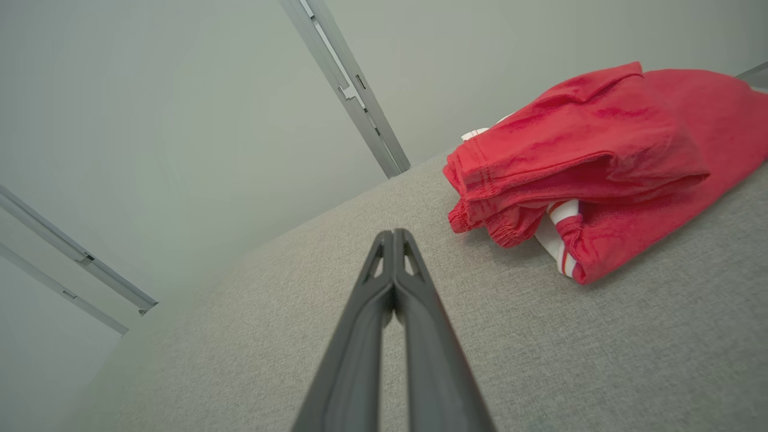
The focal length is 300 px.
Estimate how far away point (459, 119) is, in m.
0.74
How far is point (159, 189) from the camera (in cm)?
82.9
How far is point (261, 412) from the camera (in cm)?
25.4
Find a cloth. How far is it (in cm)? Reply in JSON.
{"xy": [622, 141], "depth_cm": 17.0}
